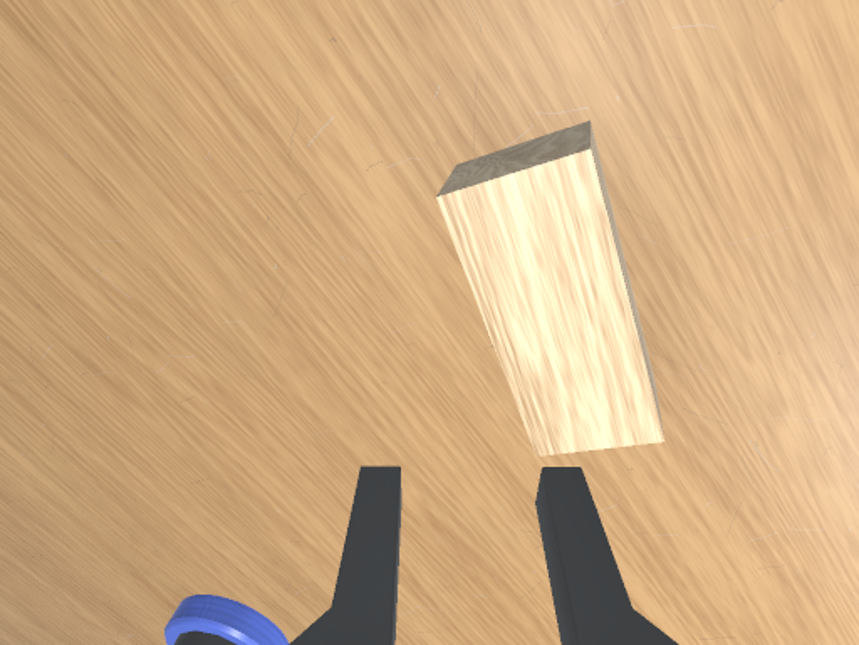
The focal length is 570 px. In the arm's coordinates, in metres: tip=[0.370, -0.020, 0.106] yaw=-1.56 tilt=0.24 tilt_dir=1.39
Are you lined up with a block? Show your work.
Block: at (556, 291)
Where the gripper would land: (511, 300)
Gap right in the picture ≈ 0.014 m
Gap up in the picture ≈ 0.006 m
Picture right, in the arm's axes = (cos(yaw), sin(yaw)) = (cos(-1.56), sin(-1.56)) = (0.011, -1.000)
Picture up, in the arm's axes = (-sin(yaw), cos(yaw)) = (1.000, 0.011)
Move = gap right × picture right + gap up × picture up = 0.014 × (0.011, -1.000) + 0.006 × (1.000, 0.011) = (0.006, -0.014) m
Goal = tip + move = (0.370, -0.020) + (0.006, -0.014) = (0.376, -0.034) m
Distance to move = √(0.006² + (-0.014)²) = 0.015 m
Lined up (within 0.02 m)? 0.015 < 0.02, so yes
